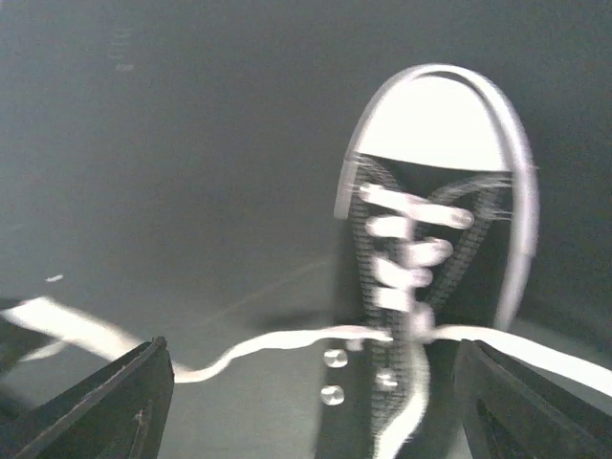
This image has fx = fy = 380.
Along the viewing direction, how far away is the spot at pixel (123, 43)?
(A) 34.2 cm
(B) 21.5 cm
A
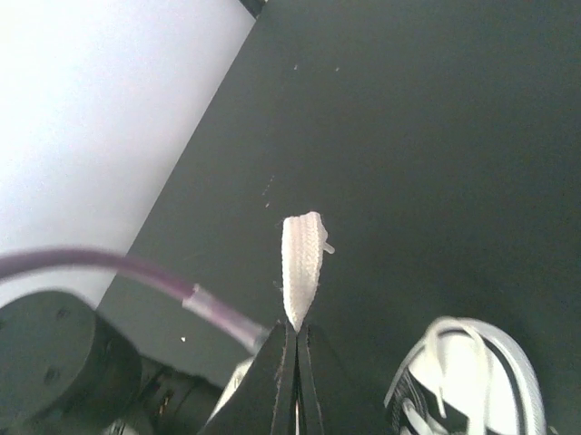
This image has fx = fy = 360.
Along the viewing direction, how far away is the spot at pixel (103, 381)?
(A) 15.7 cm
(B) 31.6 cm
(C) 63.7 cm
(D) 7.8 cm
A
